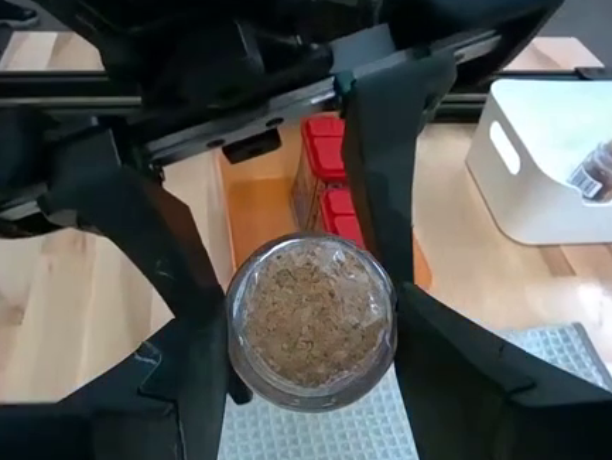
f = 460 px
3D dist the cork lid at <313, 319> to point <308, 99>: 7.8 cm.
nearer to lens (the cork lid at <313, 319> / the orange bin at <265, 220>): The cork lid.
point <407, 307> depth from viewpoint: 9.5 cm.
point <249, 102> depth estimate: 14.1 cm.
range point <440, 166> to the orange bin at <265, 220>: 19.4 cm.
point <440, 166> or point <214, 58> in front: Point <214, 58>.
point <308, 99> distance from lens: 14.4 cm.
